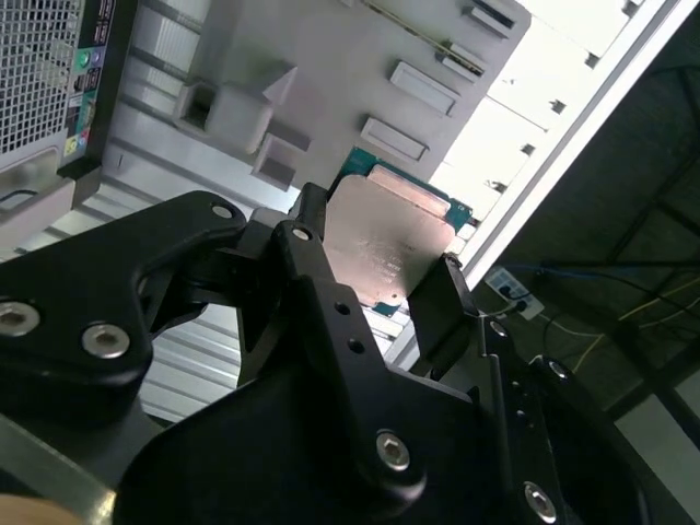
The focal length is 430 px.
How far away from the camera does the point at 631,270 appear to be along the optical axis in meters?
1.361

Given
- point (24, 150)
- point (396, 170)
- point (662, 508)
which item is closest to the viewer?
point (662, 508)

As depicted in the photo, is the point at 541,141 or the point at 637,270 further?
the point at 637,270

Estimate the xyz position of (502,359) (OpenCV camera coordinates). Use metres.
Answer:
(0.036, 0.023, 0.102)

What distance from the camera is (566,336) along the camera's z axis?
150.7 centimetres

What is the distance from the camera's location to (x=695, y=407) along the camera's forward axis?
1206mm

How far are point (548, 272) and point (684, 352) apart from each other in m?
0.667

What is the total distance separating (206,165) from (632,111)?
46.59 inches

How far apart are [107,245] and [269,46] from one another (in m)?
0.305

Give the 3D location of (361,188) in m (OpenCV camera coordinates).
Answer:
(0.004, -0.022, 0.134)

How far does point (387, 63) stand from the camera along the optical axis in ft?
1.104

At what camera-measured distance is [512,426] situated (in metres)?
0.080

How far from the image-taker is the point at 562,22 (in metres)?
0.324

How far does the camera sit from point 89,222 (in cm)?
41.8

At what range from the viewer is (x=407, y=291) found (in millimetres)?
155

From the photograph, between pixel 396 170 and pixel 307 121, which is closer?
pixel 396 170

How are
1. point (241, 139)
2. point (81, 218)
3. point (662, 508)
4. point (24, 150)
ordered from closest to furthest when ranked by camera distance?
point (662, 508)
point (241, 139)
point (24, 150)
point (81, 218)

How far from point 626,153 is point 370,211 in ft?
4.313

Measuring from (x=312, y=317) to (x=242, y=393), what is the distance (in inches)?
0.73

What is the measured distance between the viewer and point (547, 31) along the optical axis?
1.075 feet

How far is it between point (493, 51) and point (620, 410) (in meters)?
1.804

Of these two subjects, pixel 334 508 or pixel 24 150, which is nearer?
pixel 334 508

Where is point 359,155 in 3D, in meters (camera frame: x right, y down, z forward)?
(0.003, -0.033, 0.135)
